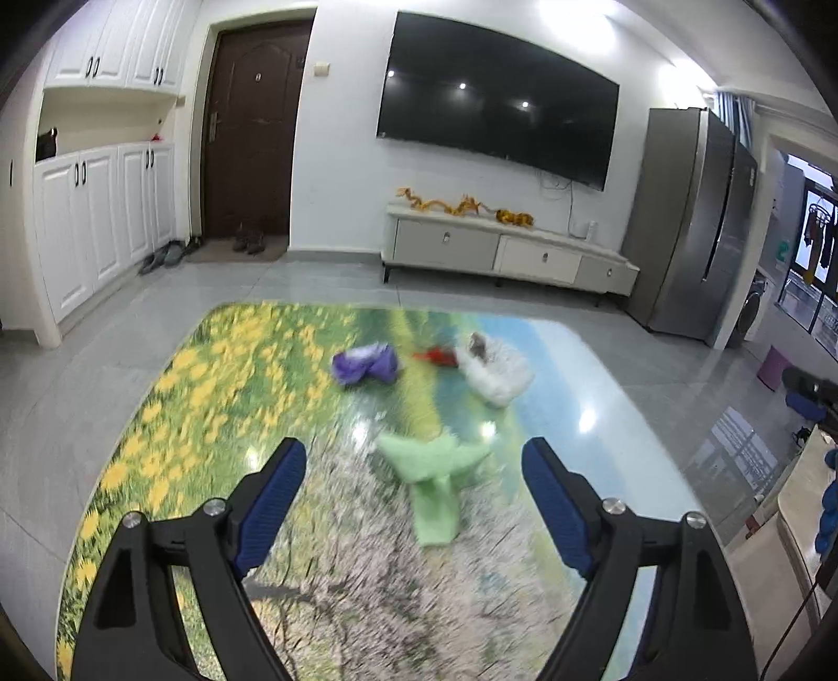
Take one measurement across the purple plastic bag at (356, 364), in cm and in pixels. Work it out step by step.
Actual size ≈ 6.8 cm
Endpoints: (332, 366), (397, 362)
Size in the image = √((397 − 332)² + (366 − 362)²) = 65 px
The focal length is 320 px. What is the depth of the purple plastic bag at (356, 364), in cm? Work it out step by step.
Depth = focal length × actual size ÷ size in the image = 320 × 6.8 ÷ 65 = 33.5 cm
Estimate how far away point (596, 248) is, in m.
1.97
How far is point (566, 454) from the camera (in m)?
0.28
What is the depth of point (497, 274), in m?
1.87
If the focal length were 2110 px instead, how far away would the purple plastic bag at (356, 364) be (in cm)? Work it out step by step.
Depth = focal length × actual size ÷ size in the image = 2110 × 6.8 ÷ 65 = 220.7 cm
